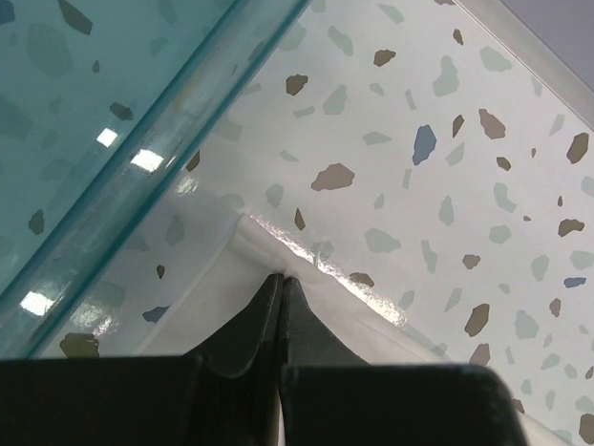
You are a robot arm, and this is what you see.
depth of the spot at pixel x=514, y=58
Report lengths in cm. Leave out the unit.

20.5

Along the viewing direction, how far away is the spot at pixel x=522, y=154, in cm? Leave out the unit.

20.9

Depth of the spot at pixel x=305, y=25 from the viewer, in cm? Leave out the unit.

18.0

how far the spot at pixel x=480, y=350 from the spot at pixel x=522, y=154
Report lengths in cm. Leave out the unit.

11.5

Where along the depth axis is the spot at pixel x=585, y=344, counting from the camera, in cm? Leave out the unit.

22.5

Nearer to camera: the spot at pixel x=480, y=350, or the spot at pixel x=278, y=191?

spot at pixel x=278, y=191

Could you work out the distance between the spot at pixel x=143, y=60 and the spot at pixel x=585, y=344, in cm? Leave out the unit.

29.4

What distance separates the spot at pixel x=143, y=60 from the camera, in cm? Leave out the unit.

16.6

